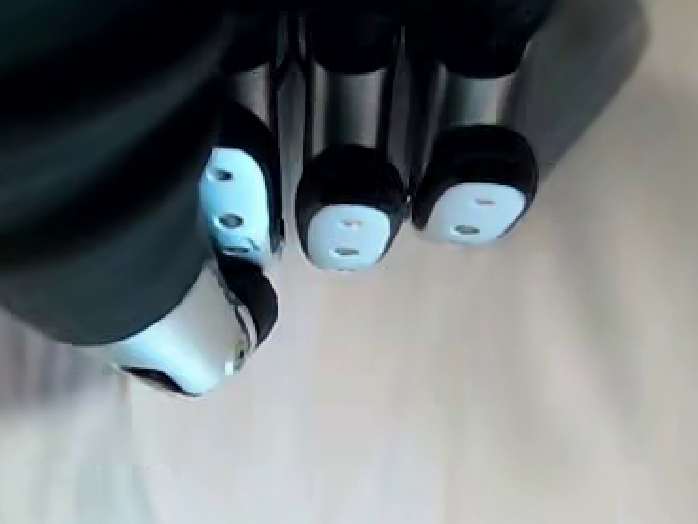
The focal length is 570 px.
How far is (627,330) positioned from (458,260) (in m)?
0.055

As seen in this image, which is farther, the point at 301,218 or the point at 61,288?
the point at 301,218

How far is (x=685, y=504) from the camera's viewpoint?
183mm

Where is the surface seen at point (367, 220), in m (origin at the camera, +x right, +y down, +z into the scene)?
(0.003, -0.007, 0.099)

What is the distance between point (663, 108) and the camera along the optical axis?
165mm

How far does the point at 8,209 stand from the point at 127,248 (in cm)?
1.5

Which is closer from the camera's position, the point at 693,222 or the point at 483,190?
the point at 483,190

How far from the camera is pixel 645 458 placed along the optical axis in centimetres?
18.6

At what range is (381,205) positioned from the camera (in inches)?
3.86

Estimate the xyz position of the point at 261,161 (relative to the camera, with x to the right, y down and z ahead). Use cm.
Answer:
(-1.4, -1.5, 9.0)

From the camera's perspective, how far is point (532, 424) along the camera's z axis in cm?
19.4

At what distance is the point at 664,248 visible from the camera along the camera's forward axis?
16.9 cm

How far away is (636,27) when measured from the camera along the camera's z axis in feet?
0.522

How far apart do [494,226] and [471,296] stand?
8.7cm

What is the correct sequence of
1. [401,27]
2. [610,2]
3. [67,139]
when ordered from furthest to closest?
[610,2] → [401,27] → [67,139]

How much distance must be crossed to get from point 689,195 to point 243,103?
0.132 meters

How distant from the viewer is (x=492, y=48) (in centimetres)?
8.9

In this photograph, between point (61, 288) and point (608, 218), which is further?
point (608, 218)

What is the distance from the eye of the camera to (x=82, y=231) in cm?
6.7

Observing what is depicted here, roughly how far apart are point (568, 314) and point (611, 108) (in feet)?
0.196

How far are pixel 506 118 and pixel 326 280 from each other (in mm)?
107

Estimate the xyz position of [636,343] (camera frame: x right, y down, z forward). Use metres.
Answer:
(0.087, 0.026, 0.181)

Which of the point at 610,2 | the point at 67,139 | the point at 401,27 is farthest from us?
the point at 610,2
